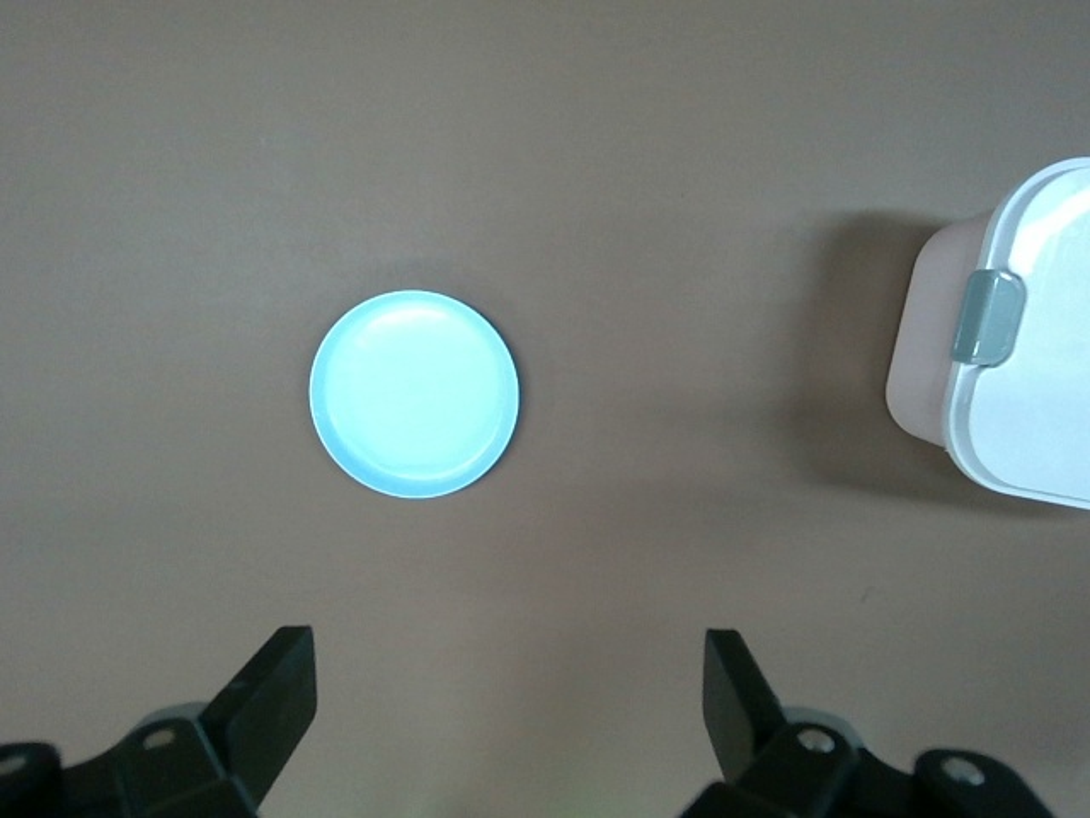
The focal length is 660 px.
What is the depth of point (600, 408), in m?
0.610
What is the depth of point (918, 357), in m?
0.545
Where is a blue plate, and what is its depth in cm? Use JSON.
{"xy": [414, 382], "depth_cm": 59.9}
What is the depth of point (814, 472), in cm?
62.4
